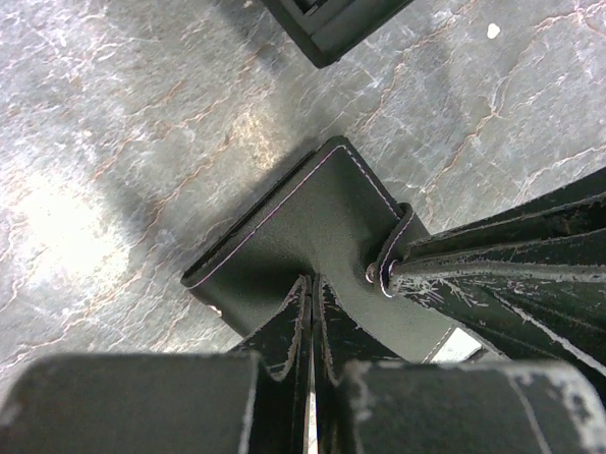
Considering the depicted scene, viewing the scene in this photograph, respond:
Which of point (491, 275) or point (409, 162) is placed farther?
point (409, 162)

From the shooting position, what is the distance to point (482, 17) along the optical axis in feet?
0.575

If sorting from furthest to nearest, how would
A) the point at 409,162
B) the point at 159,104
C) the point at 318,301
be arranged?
the point at 409,162 → the point at 159,104 → the point at 318,301

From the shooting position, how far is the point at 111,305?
14.4cm

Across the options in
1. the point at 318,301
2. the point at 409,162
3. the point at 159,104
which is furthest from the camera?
the point at 409,162

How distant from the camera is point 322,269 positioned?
0.159 metres

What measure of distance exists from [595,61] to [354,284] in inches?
7.00

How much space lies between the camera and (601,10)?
20.0 centimetres

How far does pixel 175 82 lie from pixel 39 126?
0.044 meters

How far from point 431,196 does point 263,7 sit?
10.6 centimetres

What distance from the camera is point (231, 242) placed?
14.5 centimetres

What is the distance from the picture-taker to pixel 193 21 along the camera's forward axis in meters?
0.136

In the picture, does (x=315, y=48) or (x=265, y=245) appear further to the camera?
(x=265, y=245)

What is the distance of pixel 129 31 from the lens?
0.427ft

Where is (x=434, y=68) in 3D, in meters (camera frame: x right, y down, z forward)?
(0.057, -0.069, 0.172)

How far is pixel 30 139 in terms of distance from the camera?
127mm

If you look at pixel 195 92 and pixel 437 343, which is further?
pixel 437 343

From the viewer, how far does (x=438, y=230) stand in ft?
0.622

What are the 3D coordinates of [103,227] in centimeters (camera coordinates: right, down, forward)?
(-6.8, 0.0, 13.8)

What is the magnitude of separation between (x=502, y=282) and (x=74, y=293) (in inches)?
5.54

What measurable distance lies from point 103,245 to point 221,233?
0.133 feet

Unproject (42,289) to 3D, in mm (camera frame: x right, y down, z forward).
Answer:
(-87, 21, 135)

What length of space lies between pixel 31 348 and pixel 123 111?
0.087 meters
